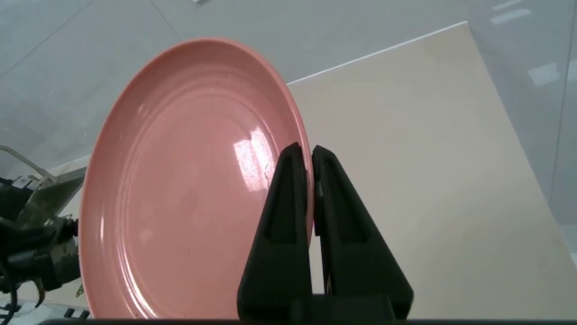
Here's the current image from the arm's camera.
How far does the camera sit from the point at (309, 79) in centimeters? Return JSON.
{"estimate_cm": 72.9}
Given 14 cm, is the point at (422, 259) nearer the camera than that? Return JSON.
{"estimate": false}
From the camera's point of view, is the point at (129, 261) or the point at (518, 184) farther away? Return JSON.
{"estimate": "point at (518, 184)"}
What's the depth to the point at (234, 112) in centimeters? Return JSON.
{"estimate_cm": 16.5}
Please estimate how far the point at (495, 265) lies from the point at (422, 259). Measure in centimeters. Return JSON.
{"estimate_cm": 6.6}
